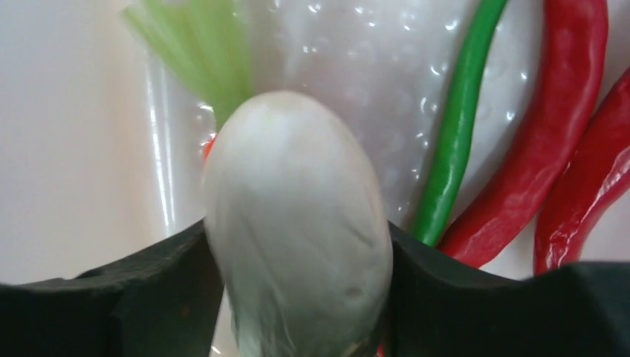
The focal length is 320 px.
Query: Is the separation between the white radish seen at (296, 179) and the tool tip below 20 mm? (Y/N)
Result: N
